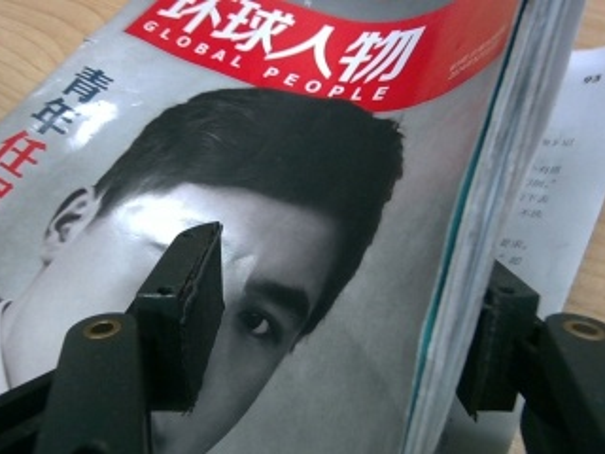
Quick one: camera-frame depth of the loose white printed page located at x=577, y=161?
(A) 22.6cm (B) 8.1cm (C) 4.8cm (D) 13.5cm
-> (D) 13.5cm
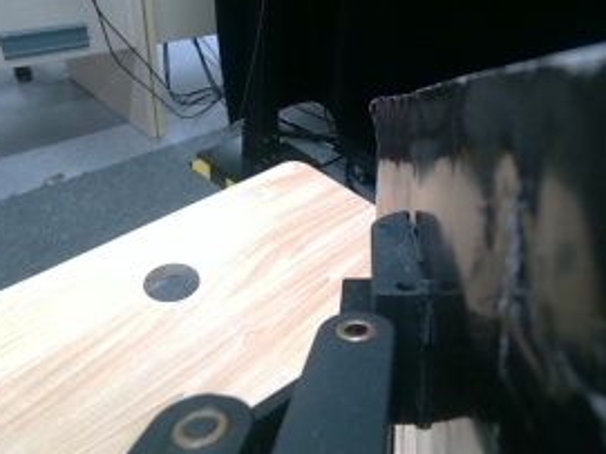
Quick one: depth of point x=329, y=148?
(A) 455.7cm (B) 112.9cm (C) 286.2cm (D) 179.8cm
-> (D) 179.8cm
